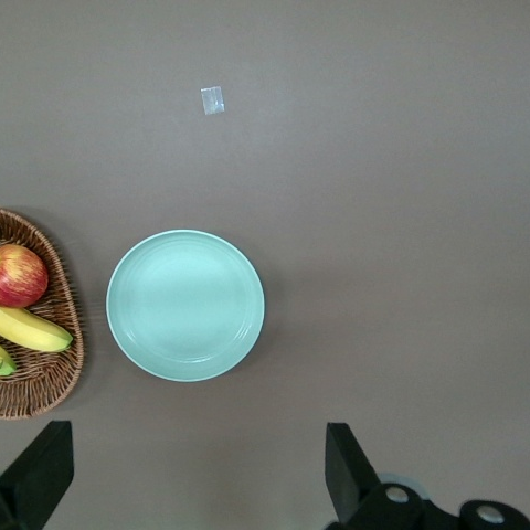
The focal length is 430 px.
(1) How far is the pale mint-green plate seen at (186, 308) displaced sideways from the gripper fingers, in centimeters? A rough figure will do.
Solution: 4 centimeters left
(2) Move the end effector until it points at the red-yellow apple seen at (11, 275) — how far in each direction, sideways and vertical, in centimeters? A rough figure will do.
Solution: 23 centimeters left and 3 centimeters up
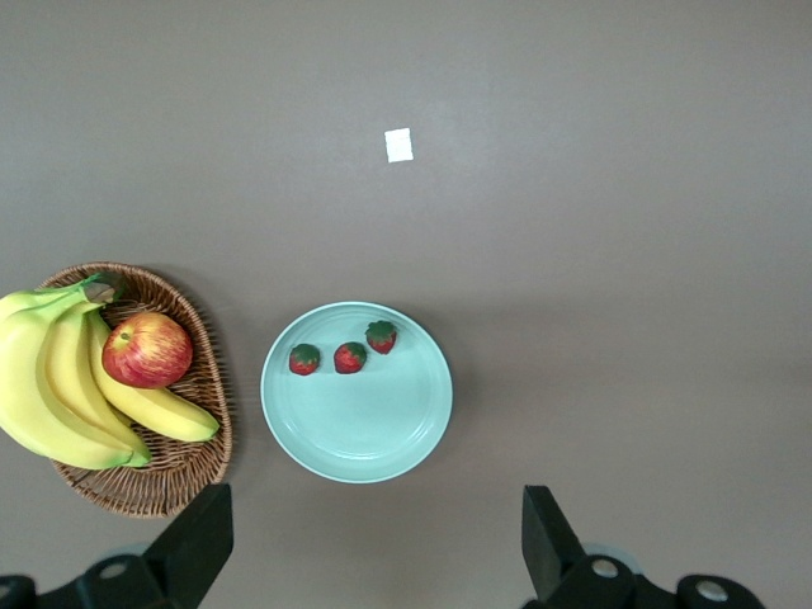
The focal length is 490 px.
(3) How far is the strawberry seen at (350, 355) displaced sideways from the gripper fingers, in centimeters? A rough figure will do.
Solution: 5 centimeters left
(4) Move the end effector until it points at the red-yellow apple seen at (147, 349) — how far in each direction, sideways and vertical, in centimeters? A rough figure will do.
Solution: 23 centimeters left and 0 centimeters up
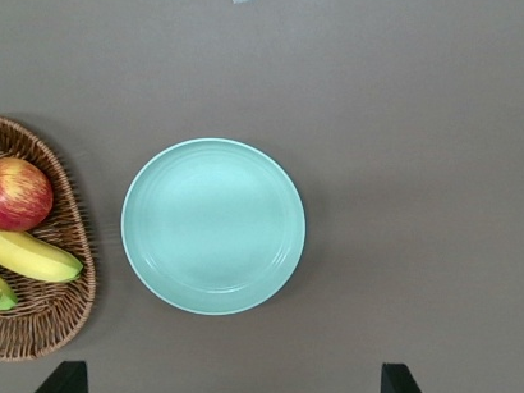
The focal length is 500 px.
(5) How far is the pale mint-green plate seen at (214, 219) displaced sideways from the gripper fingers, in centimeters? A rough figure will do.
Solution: 5 centimeters left
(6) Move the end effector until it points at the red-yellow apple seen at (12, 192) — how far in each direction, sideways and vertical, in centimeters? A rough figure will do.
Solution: 24 centimeters left and 3 centimeters up
